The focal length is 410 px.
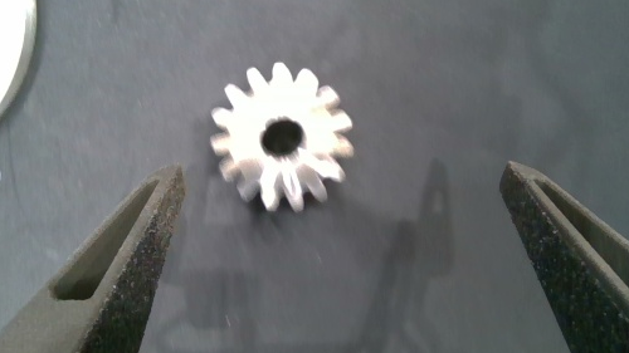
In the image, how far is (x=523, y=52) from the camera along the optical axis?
0.179m

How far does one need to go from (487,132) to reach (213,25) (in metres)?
0.125

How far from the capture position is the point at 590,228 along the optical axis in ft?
0.314

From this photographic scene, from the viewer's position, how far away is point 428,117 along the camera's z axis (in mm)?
179

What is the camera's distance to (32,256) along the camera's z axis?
0.172 metres

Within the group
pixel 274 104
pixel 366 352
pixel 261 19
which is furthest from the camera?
pixel 366 352

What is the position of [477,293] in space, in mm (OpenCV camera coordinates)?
(77, 55, 192)

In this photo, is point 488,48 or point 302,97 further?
point 488,48

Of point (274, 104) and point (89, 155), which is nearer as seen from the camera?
point (274, 104)

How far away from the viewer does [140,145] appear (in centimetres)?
17.0

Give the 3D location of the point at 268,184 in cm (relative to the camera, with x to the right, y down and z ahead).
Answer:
(-1.6, 0.3, 14.6)

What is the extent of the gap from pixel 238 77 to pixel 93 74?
0.059 metres

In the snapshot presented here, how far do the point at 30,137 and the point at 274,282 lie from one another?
0.119 metres

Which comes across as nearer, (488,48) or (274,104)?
(274,104)

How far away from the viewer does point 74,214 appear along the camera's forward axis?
0.561 feet

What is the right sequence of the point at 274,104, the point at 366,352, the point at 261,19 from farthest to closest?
the point at 366,352, the point at 261,19, the point at 274,104

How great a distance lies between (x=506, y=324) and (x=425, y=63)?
0.129 meters

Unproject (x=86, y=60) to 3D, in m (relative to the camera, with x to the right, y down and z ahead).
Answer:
(-0.092, -0.047, 0.164)

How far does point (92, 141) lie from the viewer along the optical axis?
0.168m

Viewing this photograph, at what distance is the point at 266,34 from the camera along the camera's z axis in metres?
0.169

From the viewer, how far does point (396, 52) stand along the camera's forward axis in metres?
0.175

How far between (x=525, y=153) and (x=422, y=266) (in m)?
0.069

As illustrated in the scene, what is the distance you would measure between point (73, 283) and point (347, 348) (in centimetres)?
14.1
